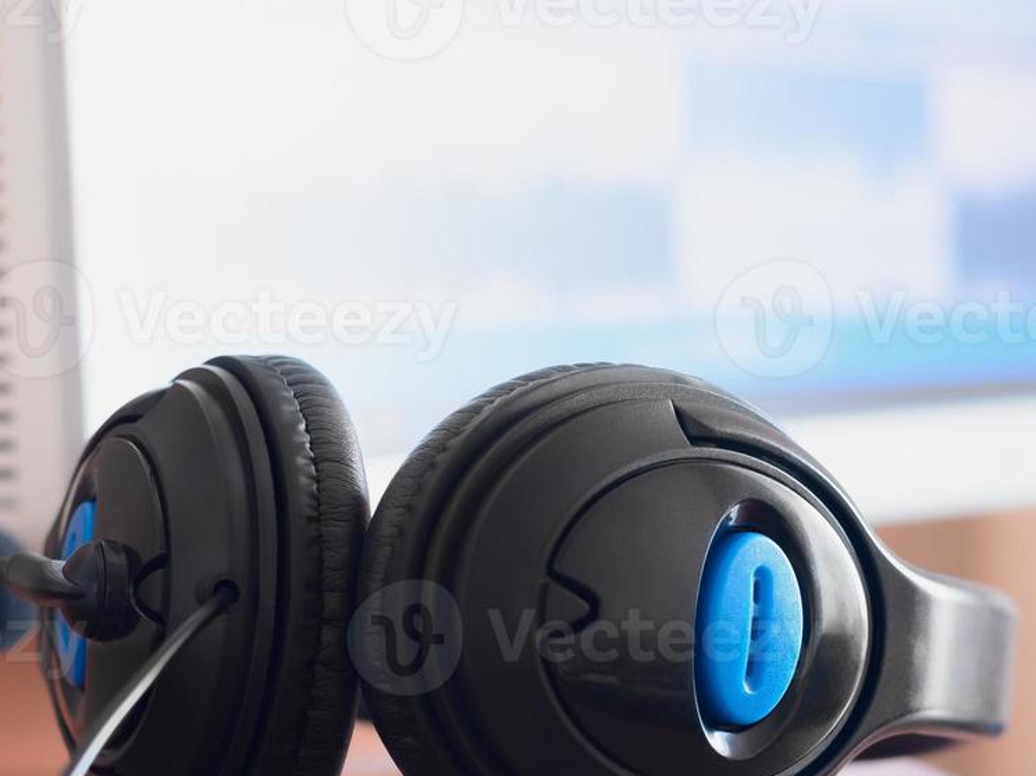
(1) For this image, determine the depth of the black headphone located at column 486, row 616. A rough figure will do. Write numbers in words.
Solution: Forty centimetres
(2) For this image, determine the depth of the blue ear pad insert located at column 747, row 630. A rough figure will do. Write numbers in words.
Solution: Forty centimetres
(3) For this image, determine the depth of the headphone ear cup located at column 301, row 611. A rough figure will do. Write numbers in words.
Solution: Forty-one centimetres
(4) In the real world, how long is the blue ear pad insert located at column 747, row 630? A rough figure will do. Write numbers in words.
Solution: Three centimetres
(5) From this photo, how wide is the blue ear pad insert located at column 747, row 630? A rough figure will do. Write numbers in words.
Solution: Two centimetres
